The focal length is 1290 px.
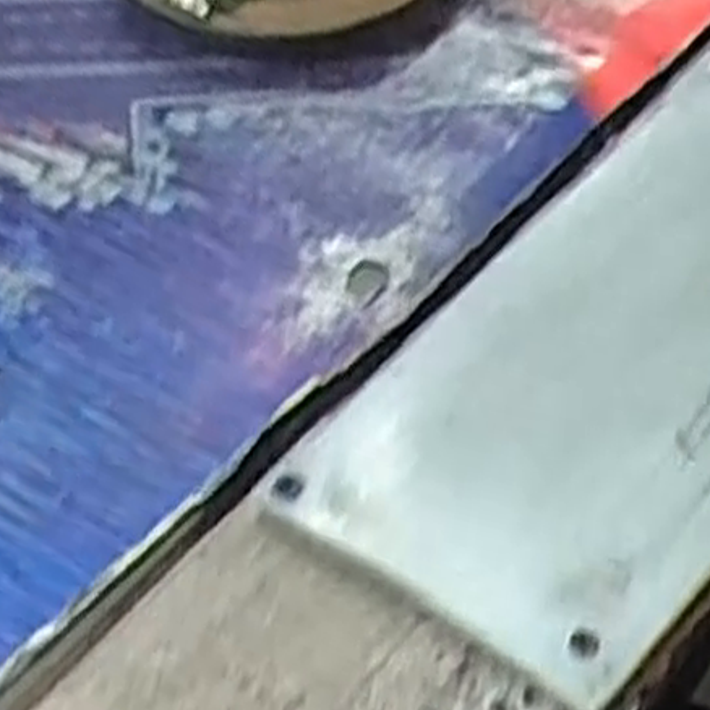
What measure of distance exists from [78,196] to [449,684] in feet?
0.597

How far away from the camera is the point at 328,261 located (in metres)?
0.350

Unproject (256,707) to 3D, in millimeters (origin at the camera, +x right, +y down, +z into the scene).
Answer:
(-21, 75, 275)

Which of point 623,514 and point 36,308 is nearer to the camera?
point 623,514

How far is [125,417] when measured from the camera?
32.3 centimetres

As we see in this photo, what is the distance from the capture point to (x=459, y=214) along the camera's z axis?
36.0 centimetres

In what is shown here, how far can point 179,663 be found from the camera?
28.2 centimetres

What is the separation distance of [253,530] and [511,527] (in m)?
0.059

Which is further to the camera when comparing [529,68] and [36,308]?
[529,68]

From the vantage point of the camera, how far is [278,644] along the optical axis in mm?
283

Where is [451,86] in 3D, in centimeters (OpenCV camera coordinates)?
(2.9, -8.1, 39.1)

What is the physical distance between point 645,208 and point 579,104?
0.052 metres

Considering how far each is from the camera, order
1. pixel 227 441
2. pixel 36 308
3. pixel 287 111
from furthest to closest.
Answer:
pixel 287 111 → pixel 36 308 → pixel 227 441

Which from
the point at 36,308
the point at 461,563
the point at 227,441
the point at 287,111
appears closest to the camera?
the point at 461,563

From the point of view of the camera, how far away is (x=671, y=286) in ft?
1.078

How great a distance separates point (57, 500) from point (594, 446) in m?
0.128

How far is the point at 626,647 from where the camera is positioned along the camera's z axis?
0.883 ft

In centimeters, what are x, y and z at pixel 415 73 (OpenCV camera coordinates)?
(1.9, -8.7, 39.7)

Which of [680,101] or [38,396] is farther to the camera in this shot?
[680,101]

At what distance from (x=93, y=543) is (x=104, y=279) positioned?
0.276 feet

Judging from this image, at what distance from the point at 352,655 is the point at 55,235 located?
15.3 cm

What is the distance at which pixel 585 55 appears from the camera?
15.57 inches

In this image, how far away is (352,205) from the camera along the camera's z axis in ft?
1.193
